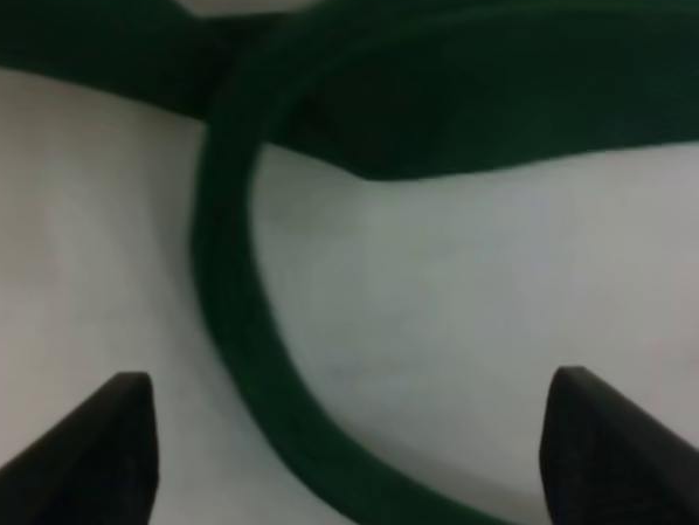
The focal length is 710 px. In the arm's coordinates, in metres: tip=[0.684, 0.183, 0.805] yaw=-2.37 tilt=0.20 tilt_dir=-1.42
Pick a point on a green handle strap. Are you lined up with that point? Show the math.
Green handle strap: at (427, 71)
Spot straight below the gripper: (318, 317)
Error right in the image ≈ 0.025 m
Error up in the image ≈ 0.059 m
Image right, in the arm's axes = (cos(yaw), sin(yaw)) = (cos(-2.37), sin(-2.37)) = (-0.717, -0.697)
Image up, in the arm's axes = (-sin(yaw), cos(yaw)) = (0.697, -0.717)
Move = error right × image right + error up × image up = 0.025 × (-0.717, -0.697) + 0.059 × (0.697, -0.717) = (0.023, -0.060) m
Target = tip + move = (0.684, 0.183) + (0.023, -0.060) = (0.707, 0.123) m
Length of the move = √(0.023² + (-0.060)²) = 0.064 m
Lined up (within 0.02 m)? 0.064 ≥ 0.02, so no
